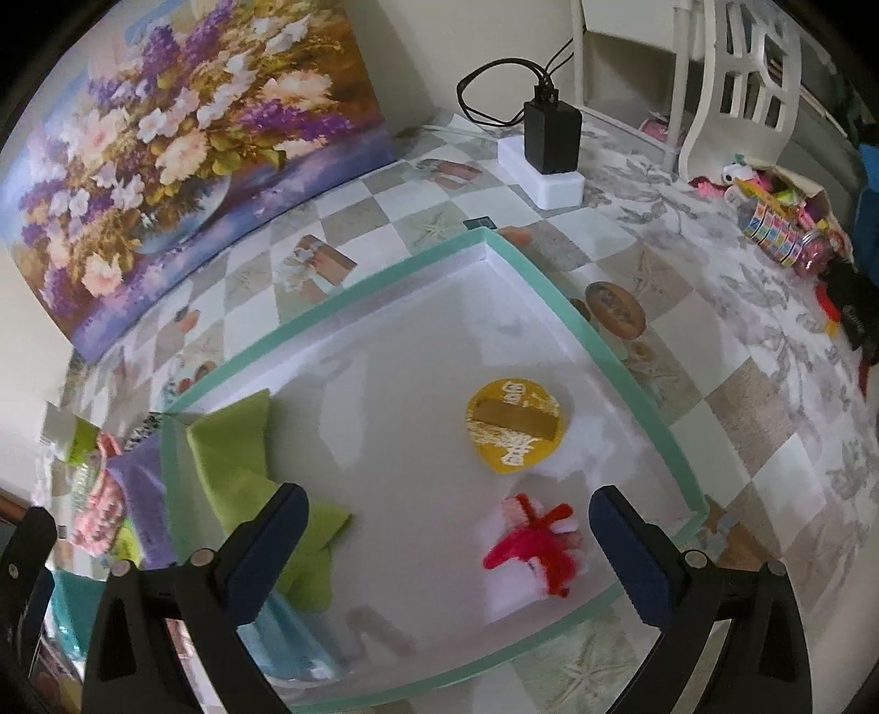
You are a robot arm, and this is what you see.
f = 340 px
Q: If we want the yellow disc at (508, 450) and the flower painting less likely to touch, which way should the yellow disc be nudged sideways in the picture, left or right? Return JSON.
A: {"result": "right"}
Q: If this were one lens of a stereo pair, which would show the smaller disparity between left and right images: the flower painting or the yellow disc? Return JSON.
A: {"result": "the flower painting"}
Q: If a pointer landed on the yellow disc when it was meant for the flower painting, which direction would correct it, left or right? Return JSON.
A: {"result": "left"}
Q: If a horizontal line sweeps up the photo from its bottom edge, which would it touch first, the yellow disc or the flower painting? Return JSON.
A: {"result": "the yellow disc"}
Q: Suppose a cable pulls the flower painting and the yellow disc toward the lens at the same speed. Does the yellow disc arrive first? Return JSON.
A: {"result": "yes"}
